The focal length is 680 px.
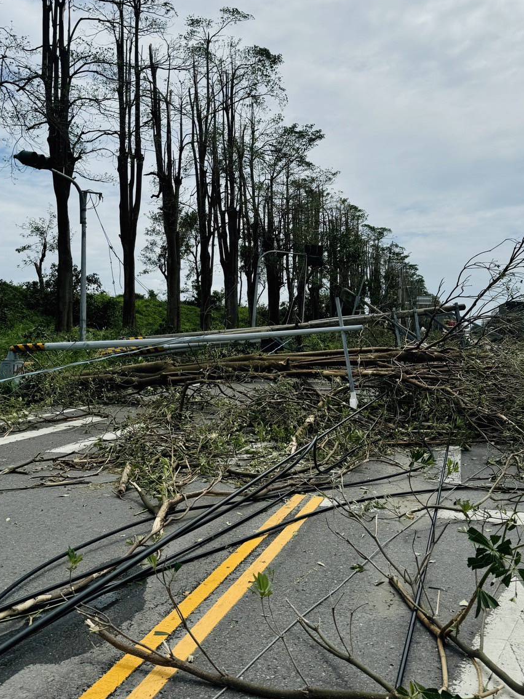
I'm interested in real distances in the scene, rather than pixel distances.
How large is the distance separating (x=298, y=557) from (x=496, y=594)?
122 cm

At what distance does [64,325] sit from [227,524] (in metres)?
24.1

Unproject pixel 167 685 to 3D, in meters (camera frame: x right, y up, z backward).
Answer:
(-0.42, -1.47, -3.07)

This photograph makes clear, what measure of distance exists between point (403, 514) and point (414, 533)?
0.43m

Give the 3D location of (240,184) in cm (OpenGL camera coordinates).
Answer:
(-139, 1084, -4405)

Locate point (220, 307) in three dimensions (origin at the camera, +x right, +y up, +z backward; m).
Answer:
(-3.37, 3.38, -54.93)

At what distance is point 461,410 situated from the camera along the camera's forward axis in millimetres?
8464

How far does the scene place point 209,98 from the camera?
4096 centimetres

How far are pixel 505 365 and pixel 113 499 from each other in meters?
5.25

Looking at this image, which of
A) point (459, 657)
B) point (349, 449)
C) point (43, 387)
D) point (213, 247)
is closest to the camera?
point (459, 657)

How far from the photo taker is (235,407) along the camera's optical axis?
346 inches

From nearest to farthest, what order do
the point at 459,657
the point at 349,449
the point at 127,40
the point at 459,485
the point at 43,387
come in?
the point at 459,657 → the point at 459,485 → the point at 349,449 → the point at 43,387 → the point at 127,40

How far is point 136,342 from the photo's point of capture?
379 inches

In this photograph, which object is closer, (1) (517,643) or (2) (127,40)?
(1) (517,643)

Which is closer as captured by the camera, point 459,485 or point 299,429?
point 459,485

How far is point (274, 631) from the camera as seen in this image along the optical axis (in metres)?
3.53

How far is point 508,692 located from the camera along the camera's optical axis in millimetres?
2999

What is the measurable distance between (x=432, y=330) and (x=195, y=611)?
25.4 ft

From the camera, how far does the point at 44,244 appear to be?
167 ft

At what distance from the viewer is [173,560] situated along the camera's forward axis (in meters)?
4.48

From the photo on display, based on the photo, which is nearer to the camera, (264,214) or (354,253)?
(264,214)

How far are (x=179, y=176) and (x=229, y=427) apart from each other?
32.0 m

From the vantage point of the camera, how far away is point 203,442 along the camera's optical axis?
7372 millimetres
